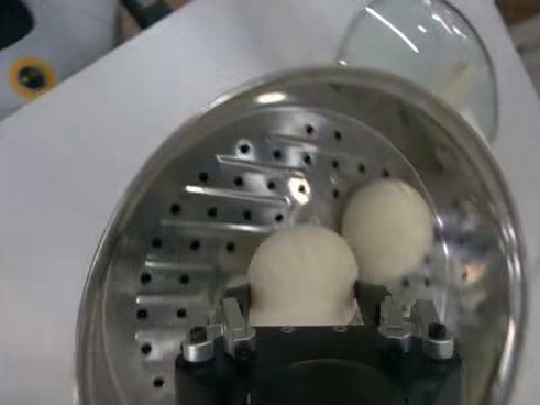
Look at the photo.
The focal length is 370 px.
Find the depth of the surface at (86,200). (in cm) Number only. 36.6
Which is the far one, the surface at (498,94) or the surface at (460,120)? surface at (498,94)
Need depth of the surface at (476,159) from the camera. (in cm) Number only. 25.1
Give me the depth of the surface at (536,265). (in cm) Number only. 57.2
Next: the surface at (25,360) or the surface at (455,42), which is closer to the camera? surface at (25,360)
How far apart are the surface at (536,265) and the surface at (476,159) in real space, point to point? (in cm) Number only. 45.3
Determine the distance from the surface at (86,200) to the surface at (455,42). (in cm) Number only. 53.4
